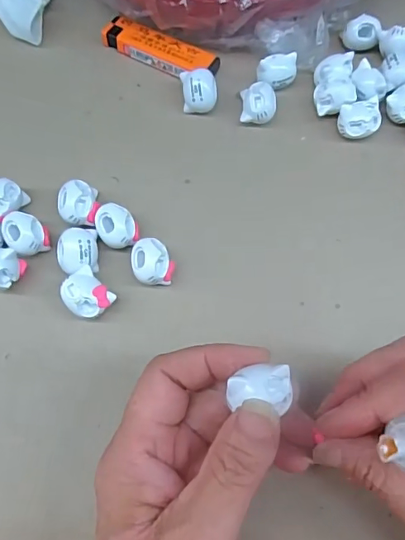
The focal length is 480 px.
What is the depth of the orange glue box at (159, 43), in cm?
32.0
